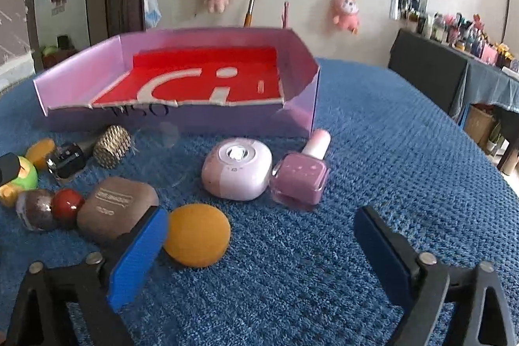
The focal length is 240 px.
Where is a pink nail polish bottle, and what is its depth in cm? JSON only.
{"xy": [300, 179], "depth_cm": 15.1}
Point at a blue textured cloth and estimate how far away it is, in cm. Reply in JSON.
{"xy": [396, 143], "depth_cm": 21.9}
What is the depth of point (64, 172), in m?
0.150
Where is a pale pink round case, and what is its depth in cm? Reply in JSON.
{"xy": [236, 173], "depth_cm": 14.9}
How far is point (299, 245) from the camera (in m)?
0.129
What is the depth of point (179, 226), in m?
0.117
